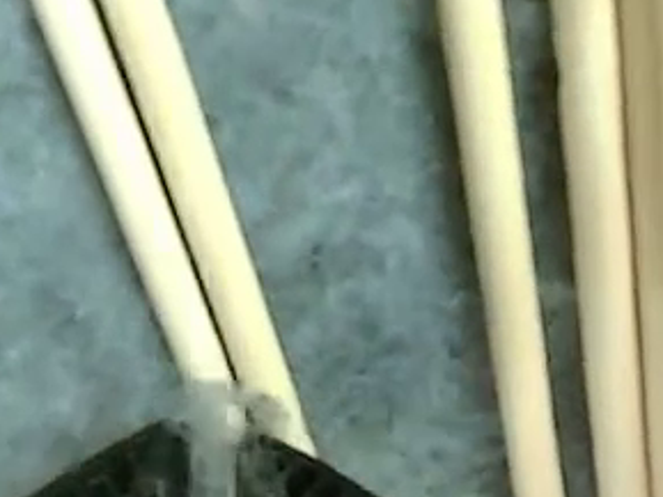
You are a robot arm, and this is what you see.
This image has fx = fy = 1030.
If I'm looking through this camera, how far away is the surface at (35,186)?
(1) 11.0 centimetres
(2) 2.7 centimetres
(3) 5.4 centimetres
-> 1
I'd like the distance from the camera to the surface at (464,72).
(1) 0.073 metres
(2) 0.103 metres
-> 2
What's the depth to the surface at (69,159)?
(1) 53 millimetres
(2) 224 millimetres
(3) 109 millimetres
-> 3
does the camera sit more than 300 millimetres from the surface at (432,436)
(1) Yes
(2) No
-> 2
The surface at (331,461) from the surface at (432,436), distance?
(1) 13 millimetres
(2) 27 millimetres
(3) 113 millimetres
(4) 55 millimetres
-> 1
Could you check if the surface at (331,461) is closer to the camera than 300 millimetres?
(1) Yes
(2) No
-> 1
